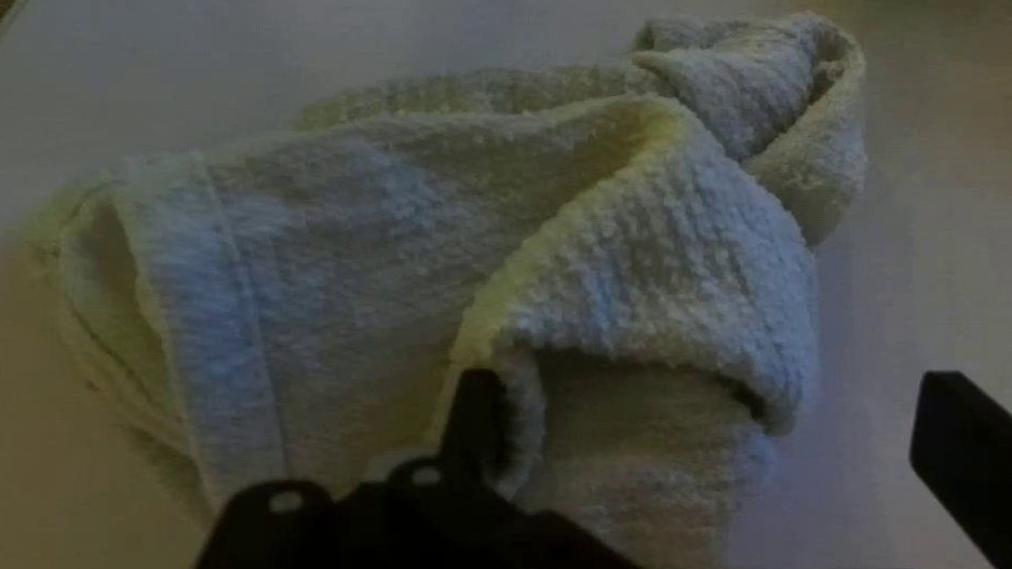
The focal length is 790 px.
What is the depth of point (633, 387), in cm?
15.6
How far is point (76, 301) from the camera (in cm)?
17.3
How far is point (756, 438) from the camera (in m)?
0.16
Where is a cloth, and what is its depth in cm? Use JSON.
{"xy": [352, 271], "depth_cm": 15.7}
